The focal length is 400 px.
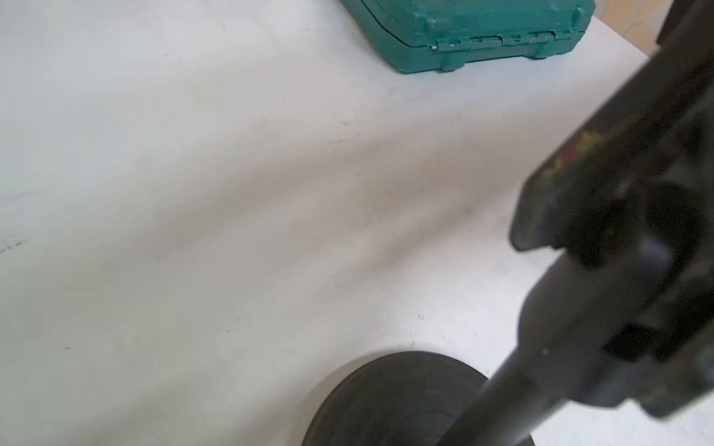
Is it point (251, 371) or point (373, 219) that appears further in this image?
point (373, 219)

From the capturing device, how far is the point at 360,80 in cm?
34.2

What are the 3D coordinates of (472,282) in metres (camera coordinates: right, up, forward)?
(0.072, -0.035, 0.237)

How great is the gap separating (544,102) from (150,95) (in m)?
0.322

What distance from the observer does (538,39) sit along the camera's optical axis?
38.3 cm

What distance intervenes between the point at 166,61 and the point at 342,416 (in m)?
0.265

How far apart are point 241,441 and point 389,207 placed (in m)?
0.150

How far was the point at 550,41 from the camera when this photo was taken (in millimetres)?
391

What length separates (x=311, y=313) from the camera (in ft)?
0.699

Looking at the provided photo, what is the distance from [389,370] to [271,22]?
0.300m

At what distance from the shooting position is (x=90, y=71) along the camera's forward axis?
0.298 meters

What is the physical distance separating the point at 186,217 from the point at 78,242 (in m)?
0.048

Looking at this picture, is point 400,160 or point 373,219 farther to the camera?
point 400,160

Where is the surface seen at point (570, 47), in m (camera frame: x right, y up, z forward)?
(0.234, 0.179, 0.418)

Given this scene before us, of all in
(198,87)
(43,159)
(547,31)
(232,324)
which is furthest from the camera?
(547,31)

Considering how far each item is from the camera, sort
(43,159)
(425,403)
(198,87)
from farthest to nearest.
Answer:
(198,87) > (43,159) > (425,403)

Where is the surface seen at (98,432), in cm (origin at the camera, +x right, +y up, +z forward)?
(-10.1, -7.9, 17.3)

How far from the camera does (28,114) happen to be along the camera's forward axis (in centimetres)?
26.9

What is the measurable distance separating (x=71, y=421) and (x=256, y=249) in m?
0.102

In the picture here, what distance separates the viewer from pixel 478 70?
1.256 ft

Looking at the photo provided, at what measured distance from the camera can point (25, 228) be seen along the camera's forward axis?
0.224m

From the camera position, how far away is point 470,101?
350 mm

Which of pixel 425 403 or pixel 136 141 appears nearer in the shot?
pixel 425 403
